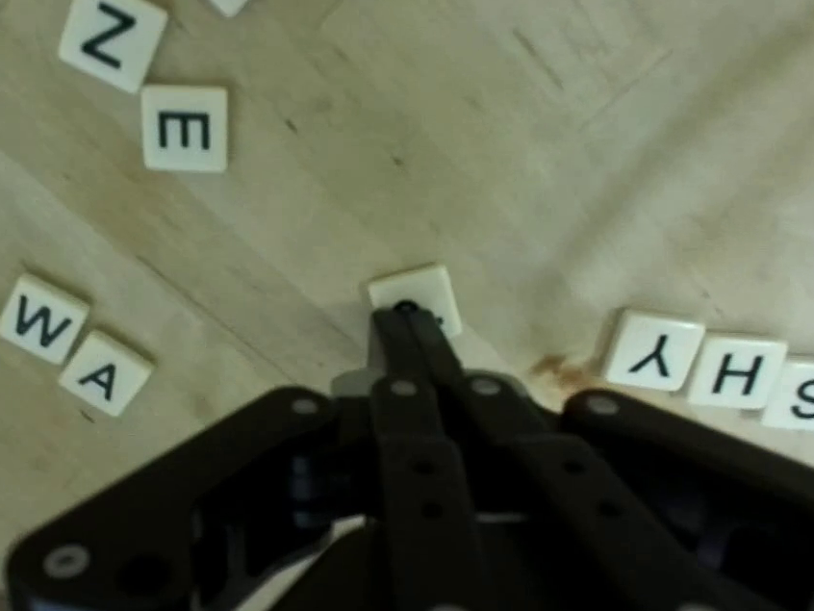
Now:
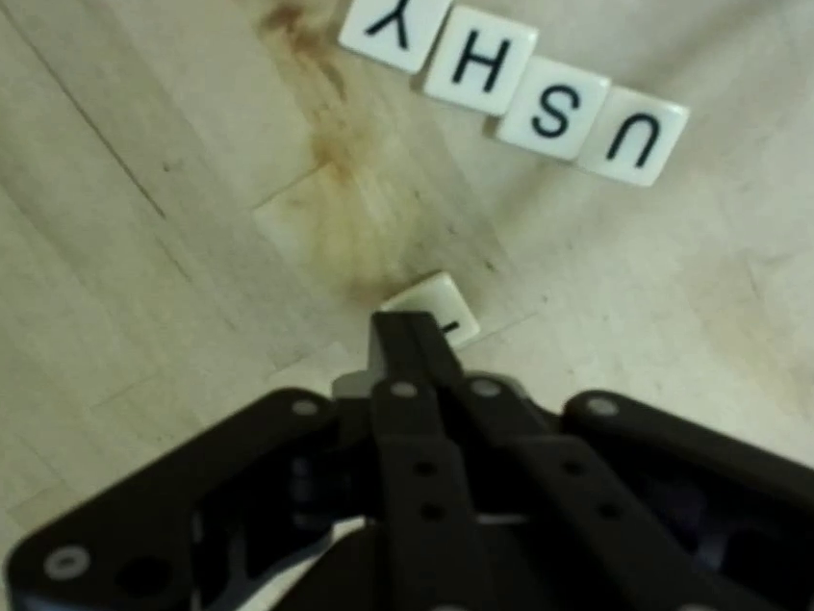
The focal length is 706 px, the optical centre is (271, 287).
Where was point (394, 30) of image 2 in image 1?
[654, 365]
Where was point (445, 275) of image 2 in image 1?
hidden
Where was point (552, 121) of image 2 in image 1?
[811, 406]
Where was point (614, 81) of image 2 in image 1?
out of view
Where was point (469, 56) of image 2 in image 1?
[725, 372]
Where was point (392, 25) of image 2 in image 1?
[652, 362]
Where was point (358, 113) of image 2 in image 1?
hidden
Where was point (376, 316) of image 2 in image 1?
on the gripper
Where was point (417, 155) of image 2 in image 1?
hidden
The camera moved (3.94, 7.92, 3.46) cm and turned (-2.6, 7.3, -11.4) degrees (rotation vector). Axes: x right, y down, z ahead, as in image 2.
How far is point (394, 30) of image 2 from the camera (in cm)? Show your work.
In image 1: (654, 365)
Lens distortion: small
Without the rotation = (654, 365) rotated by (2.6, -7.3, 11.4) degrees = (525, 390)
Parallax in y = 390 - 30 = 360 px
Pixels from centre = 390 - 287 = 103 px
Depth = (focal length * move down - pixels from centre * move ahead) / parallax = (706 * 7.92 - 103 * 3.46) / 360 = (5591.52 - 356.38) / 360 = 5235.14 / 360 = 14.5 cm
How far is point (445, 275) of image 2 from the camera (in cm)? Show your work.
In image 1: hidden, so can't triangulate
Estimated depth ≈ 17.3 cm
